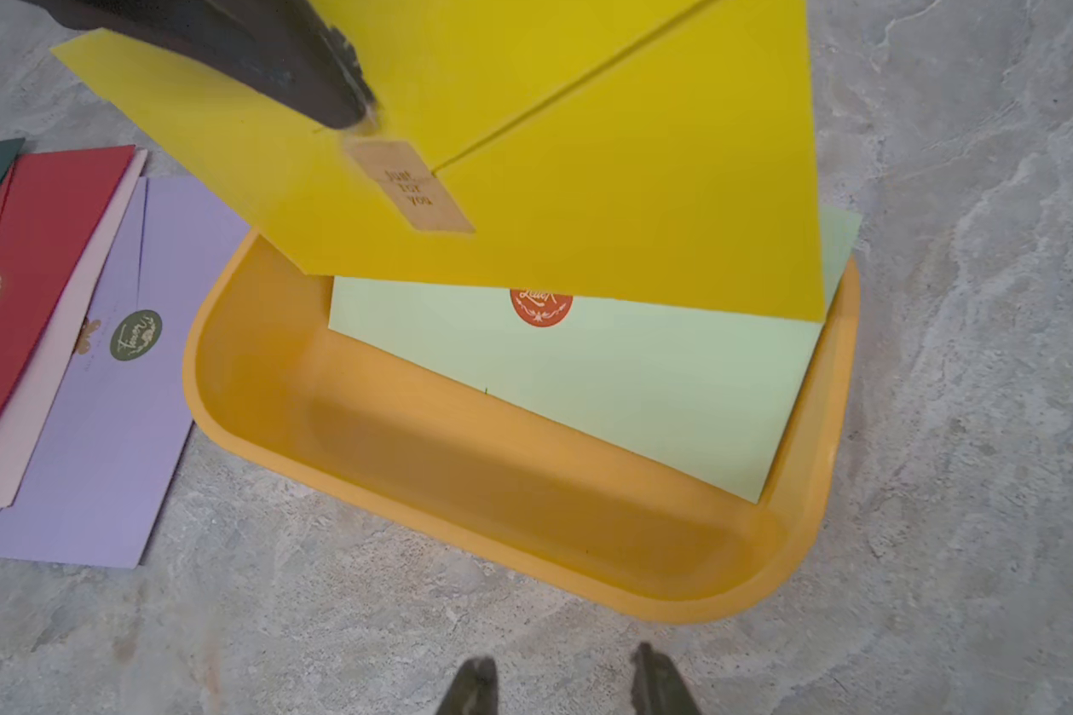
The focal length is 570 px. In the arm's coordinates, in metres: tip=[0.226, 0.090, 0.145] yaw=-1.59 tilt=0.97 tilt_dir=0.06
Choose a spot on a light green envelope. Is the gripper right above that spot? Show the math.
Light green envelope: at (610, 387)
Spot straight below the gripper: (607, 685)
Offset right in the picture ~ 0.005 m
Offset up in the picture ~ 0.105 m
Picture right, in the arm's axes = (cos(yaw), sin(yaw)) = (cos(-1.59), sin(-1.59)) = (-0.019, -1.000)
Picture up, in the arm's axes = (-sin(yaw), cos(yaw)) = (1.000, -0.019)
Move = offset right * picture right + offset up * picture up = 0.005 * (-0.019, -1.000) + 0.105 * (1.000, -0.019) = (0.105, -0.007) m
New position = tip + move = (0.226, 0.090) + (0.105, -0.007) = (0.331, 0.083) m
Length of the move = sqrt(0.105**2 + (-0.007)**2) = 0.105 m
Lined up (within 0.02 m)? 0.105 >= 0.02, so no
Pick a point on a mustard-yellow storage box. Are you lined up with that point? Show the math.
Mustard-yellow storage box: at (477, 544)
Spot straight below the gripper: (607, 685)
Offset right in the picture ~ -0.040 m
Offset up in the picture ~ 0.037 m
Picture right, in the arm's axes = (cos(yaw), sin(yaw)) = (cos(-1.59), sin(-1.59)) = (-0.019, -1.000)
Picture up, in the arm's axes = (-sin(yaw), cos(yaw)) = (1.000, -0.019)
Move = offset right * picture right + offset up * picture up = -0.040 * (-0.019, -1.000) + 0.037 * (1.000, -0.019) = (0.038, 0.039) m
New position = tip + move = (0.226, 0.090) + (0.038, 0.039) = (0.264, 0.129) m
Length of the move = sqrt(0.038**2 + 0.039**2) = 0.054 m
Lined up (within 0.02 m)? 0.054 >= 0.02, so no
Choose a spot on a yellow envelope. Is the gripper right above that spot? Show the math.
Yellow envelope: at (610, 120)
Spot straight below the gripper: (607, 685)
Offset right in the picture ~ 0.011 m
Offset up in the picture ~ 0.107 m
Picture right, in the arm's axes = (cos(yaw), sin(yaw)) = (cos(-1.59), sin(-1.59)) = (-0.019, -1.000)
Picture up, in the arm's axes = (-sin(yaw), cos(yaw)) = (1.000, -0.019)
Move = offset right * picture right + offset up * picture up = 0.011 * (-0.019, -1.000) + 0.107 * (1.000, -0.019) = (0.107, -0.013) m
New position = tip + move = (0.226, 0.090) + (0.107, -0.013) = (0.333, 0.077) m
Length of the move = sqrt(0.107**2 + (-0.013)**2) = 0.108 m
Lined up (within 0.02 m)? 0.108 >= 0.02, so no
